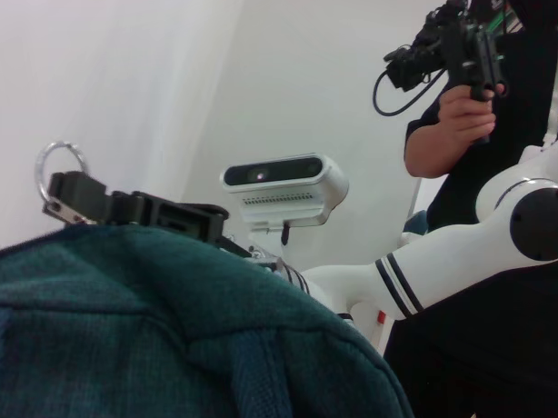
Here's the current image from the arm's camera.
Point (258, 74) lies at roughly 1.563 m from the camera.
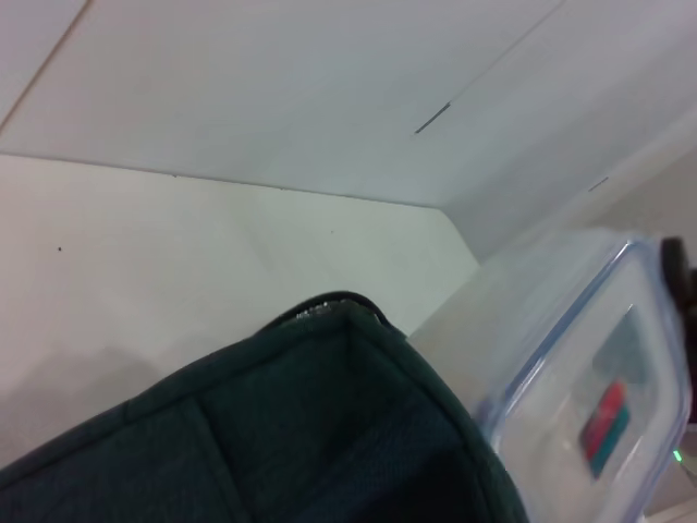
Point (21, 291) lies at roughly 0.349 m from the camera.
